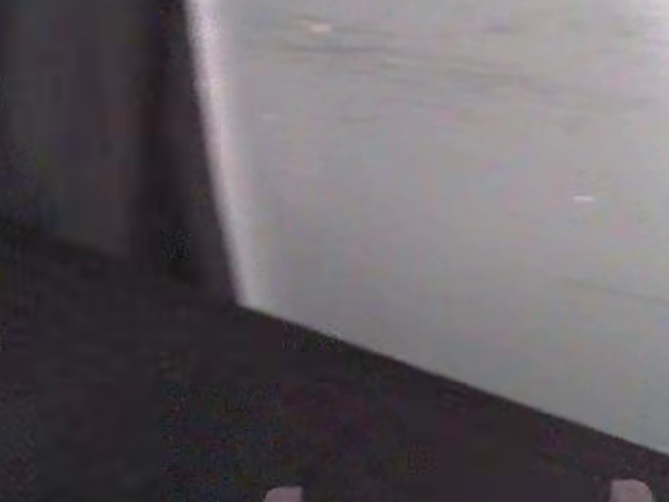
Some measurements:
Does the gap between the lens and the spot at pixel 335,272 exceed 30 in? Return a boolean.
true
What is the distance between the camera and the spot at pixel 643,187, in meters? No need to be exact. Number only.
0.67
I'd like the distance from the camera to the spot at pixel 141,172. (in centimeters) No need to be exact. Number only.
93
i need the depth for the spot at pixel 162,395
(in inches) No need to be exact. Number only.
20
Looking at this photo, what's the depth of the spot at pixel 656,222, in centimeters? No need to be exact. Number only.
68
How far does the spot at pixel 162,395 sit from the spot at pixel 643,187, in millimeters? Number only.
455
